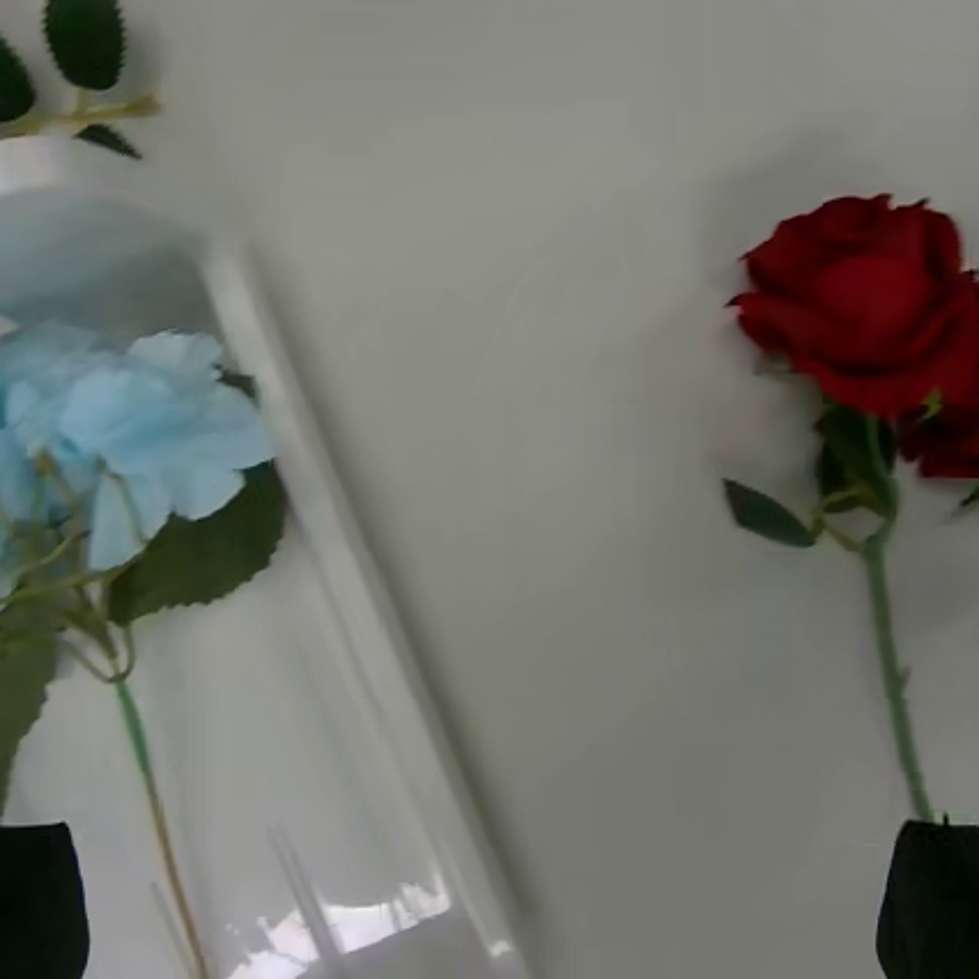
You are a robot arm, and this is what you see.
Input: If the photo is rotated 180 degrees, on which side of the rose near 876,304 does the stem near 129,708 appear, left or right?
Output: Right
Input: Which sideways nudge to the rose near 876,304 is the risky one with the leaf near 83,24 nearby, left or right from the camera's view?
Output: Left
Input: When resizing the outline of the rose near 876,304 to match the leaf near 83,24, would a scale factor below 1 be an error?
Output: No
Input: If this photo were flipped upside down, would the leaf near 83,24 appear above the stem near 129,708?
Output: No
